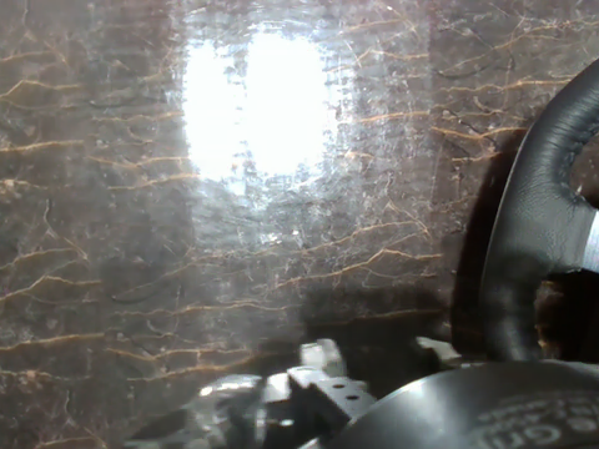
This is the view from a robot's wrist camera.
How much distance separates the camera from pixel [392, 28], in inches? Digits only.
16.5
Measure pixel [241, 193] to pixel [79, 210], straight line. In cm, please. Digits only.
12.3
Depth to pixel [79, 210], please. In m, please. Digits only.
0.421
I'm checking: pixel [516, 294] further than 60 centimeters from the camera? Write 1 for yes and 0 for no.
0
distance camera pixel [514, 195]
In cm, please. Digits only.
33.6
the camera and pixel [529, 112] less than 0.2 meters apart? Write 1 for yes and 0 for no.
0
